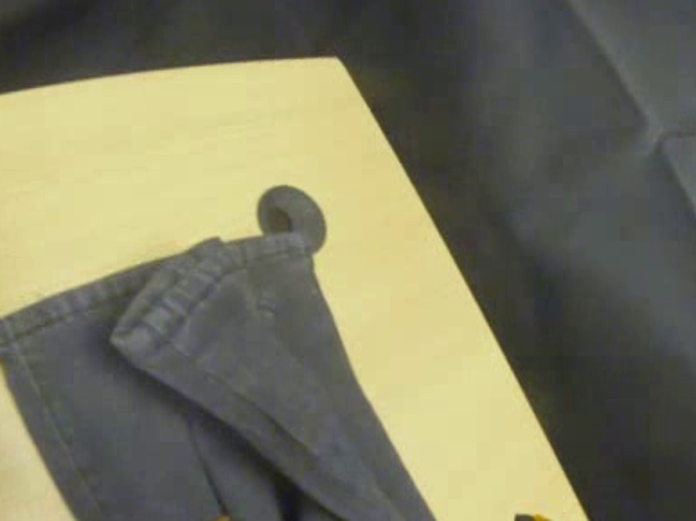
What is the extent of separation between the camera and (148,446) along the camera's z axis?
0.311 meters

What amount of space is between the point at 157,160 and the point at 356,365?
0.771 feet

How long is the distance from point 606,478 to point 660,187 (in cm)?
44.5

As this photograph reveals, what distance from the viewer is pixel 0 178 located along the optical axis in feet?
1.068

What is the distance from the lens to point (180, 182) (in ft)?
1.352

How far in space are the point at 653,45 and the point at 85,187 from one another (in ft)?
2.005

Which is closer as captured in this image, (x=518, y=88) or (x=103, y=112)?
(x=103, y=112)

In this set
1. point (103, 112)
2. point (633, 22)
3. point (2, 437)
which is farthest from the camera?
point (633, 22)

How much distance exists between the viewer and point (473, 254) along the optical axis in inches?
29.26

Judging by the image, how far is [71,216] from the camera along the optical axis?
0.347m

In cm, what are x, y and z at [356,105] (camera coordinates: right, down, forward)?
(0.8, -18.8, 59.3)

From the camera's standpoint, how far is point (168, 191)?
403 millimetres

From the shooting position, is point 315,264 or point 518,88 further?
point 518,88

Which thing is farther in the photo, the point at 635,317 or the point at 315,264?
the point at 635,317

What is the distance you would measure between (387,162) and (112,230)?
310 mm

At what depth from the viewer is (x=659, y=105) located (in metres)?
0.572

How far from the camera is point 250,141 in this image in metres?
0.474

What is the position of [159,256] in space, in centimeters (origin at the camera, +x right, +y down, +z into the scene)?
(-12.8, -0.5, 37.6)

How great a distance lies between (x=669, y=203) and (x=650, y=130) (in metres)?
0.100

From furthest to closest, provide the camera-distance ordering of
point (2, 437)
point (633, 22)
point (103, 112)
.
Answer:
point (633, 22), point (103, 112), point (2, 437)

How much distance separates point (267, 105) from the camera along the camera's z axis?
505 mm

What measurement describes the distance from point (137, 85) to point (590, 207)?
516 millimetres

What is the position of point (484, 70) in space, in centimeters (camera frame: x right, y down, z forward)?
(17.0, -27.6, 68.2)
